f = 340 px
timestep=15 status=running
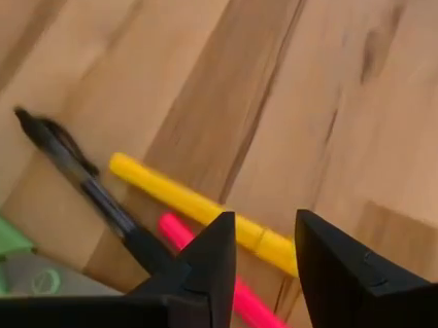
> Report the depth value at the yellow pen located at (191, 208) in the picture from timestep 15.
~13.8 centimetres.
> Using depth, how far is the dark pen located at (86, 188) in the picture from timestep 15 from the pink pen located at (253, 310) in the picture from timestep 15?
~8.8 centimetres.
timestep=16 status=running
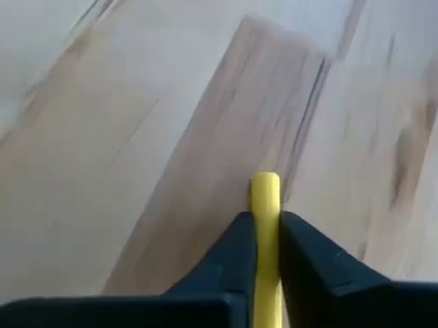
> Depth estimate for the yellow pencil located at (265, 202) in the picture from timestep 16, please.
~10.1 centimetres.
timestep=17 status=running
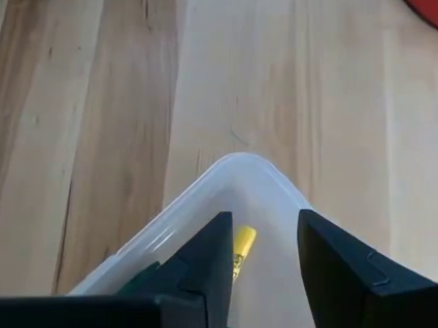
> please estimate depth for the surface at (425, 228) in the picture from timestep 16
~12.0 centimetres.
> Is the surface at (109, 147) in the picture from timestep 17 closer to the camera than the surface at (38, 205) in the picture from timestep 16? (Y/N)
N.
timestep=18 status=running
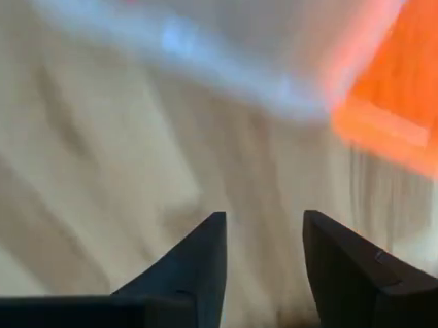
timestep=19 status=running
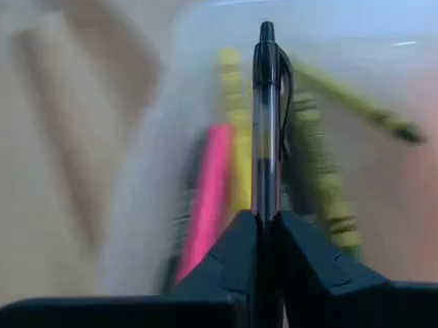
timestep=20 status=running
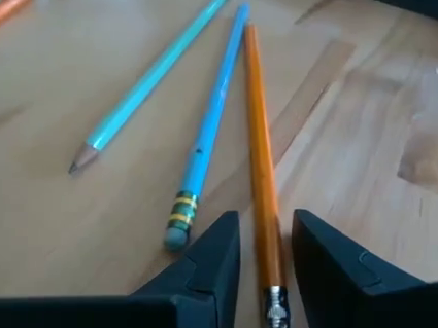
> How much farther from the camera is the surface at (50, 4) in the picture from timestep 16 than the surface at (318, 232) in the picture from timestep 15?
4.1 centimetres.
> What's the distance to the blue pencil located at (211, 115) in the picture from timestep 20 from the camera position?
~14.2 centimetres.
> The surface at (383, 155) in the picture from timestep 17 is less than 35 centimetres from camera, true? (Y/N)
Y.
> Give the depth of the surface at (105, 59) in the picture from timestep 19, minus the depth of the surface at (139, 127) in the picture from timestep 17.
6.8 centimetres.
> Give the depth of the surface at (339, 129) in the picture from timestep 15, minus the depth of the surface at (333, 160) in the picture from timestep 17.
-4.5 centimetres.
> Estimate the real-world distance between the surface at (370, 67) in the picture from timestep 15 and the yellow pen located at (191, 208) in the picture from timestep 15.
~10.9 centimetres.
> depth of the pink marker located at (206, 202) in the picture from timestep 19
~15.6 centimetres.
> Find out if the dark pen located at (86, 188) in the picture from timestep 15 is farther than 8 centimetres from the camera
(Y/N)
Y.
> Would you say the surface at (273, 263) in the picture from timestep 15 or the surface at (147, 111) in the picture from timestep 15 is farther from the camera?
The surface at (147, 111) in the picture from timestep 15.
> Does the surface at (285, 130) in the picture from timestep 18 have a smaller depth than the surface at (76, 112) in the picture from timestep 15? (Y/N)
N.
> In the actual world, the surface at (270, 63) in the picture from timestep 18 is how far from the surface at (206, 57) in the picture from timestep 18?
~3.4 centimetres.
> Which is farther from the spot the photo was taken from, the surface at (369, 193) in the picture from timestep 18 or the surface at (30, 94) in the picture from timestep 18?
The surface at (369, 193) in the picture from timestep 18.
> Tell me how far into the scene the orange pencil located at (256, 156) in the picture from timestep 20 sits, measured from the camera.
~12.6 centimetres.
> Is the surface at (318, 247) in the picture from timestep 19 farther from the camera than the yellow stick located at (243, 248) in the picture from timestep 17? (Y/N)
N.
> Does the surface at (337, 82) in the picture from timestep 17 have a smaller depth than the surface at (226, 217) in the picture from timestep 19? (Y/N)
N.
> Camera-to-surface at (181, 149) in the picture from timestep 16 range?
~11.8 centimetres.
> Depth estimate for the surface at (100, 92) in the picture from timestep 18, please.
~17.8 centimetres.
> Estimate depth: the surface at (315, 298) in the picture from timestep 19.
~6.2 centimetres.
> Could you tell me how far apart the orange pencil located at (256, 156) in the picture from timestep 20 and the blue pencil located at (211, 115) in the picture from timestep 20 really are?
~3.0 centimetres.
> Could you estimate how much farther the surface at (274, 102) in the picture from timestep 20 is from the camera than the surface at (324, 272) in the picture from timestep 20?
~8.0 centimetres.
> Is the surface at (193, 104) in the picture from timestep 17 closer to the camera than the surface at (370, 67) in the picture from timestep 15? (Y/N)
N.
